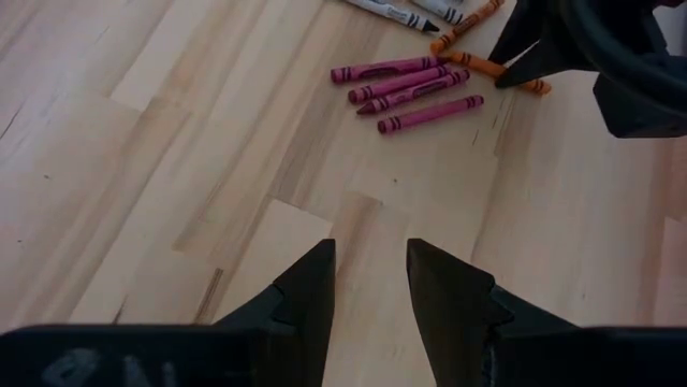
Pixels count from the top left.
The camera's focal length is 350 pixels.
fingertip proximity the magenta crayon at pixel 399,123 or the orange crayon at pixel 442,43: magenta crayon
fingertip advance needed to reach the pink crayon at pixel 394,68 (inches): 7
TCP lateral offset to the pink crayon at pixel 394,68 (inches; count right as positive): 1
